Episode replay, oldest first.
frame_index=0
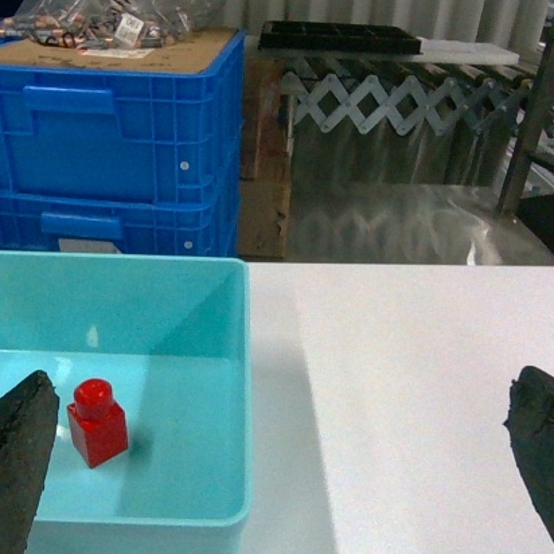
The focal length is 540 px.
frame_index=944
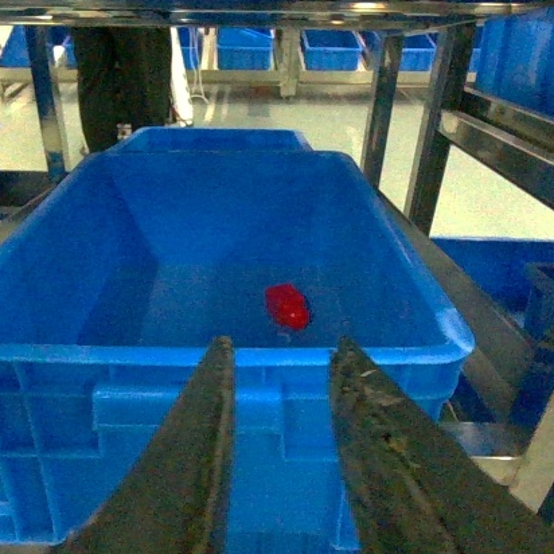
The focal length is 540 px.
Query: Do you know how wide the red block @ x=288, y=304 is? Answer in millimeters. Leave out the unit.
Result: 46
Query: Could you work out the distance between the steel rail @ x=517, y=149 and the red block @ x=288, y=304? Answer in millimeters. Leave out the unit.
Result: 425
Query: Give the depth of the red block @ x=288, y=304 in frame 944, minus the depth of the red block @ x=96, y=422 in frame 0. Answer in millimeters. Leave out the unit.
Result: 238
